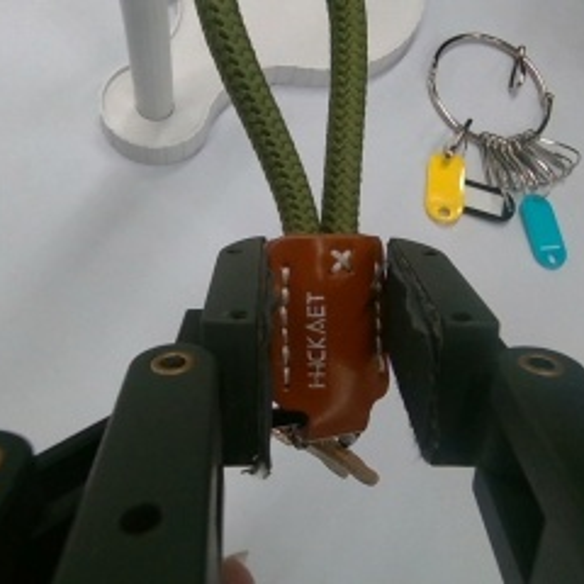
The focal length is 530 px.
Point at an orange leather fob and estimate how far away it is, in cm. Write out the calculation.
Position in the image: (327, 358)
Edge pixels: (324, 237), (332, 436)
Size in pixels = sqrt((332 - 324)**2 + (436 - 237)**2) = 199 px
Real size ~ 3.7 cm
Distance from the camera = focal length * real size / size in pixels = 530 * 3.7 / 199 = 9.9 cm
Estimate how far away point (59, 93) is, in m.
0.288
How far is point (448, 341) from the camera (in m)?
0.076
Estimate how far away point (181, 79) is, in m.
0.291
